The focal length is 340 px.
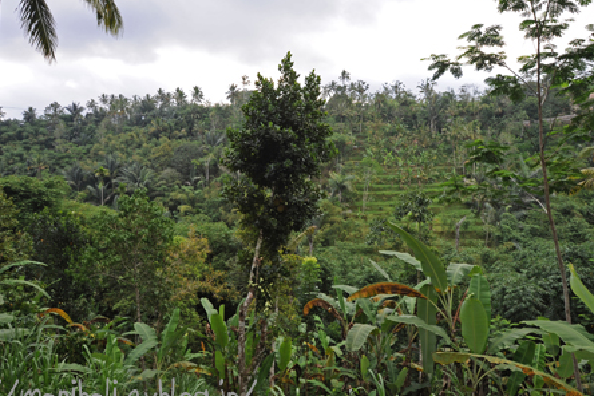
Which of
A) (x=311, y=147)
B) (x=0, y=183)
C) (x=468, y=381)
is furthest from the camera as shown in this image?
(x=0, y=183)

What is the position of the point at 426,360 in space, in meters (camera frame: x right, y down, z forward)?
(1.14, 1.44, 3.21)

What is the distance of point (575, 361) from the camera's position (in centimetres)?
309

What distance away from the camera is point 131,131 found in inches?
1848

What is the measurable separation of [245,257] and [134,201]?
4087 mm

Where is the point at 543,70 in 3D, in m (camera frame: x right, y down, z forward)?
(2.75, -1.44, 3.81)

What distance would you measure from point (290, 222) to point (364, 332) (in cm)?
290

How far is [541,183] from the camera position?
404cm

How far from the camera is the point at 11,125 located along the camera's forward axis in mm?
47495

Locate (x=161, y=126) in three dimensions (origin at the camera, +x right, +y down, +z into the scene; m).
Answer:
(-18.92, -10.02, 45.70)

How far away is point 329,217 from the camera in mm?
23773

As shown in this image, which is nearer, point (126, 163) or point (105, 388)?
point (105, 388)

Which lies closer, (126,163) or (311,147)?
(311,147)

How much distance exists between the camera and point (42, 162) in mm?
32664

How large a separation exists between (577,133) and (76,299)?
12.2 meters

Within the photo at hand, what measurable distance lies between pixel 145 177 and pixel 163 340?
27.9 meters

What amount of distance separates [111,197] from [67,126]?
3090 centimetres

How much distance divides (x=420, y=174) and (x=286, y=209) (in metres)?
28.1

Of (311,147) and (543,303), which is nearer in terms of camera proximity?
(311,147)

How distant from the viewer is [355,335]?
300cm

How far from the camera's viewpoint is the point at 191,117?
4920 centimetres

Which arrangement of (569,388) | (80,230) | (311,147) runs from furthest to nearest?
(80,230) > (311,147) > (569,388)

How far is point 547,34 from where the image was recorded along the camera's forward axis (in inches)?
147
